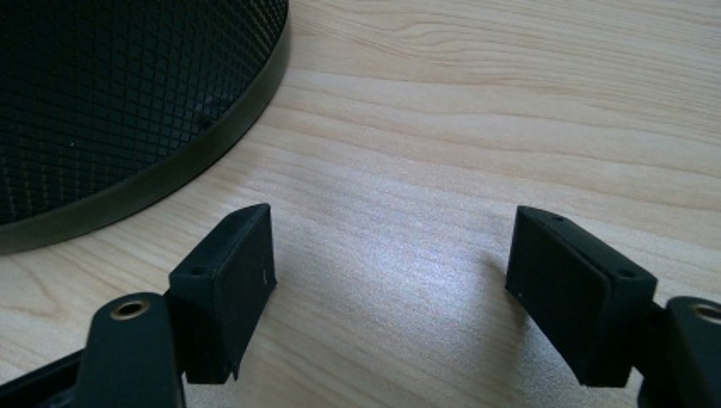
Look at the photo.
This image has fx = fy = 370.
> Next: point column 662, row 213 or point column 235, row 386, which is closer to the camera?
Looks like point column 235, row 386.
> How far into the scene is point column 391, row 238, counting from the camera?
Estimated at 111 mm.
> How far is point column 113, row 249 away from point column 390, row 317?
About 84 mm apart.
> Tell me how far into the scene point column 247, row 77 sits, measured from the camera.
Maybe 118 mm.
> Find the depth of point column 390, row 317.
Depth: 100 mm.
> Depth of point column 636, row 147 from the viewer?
I'd estimate 130 mm.
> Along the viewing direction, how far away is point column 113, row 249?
Looks like 109 mm.
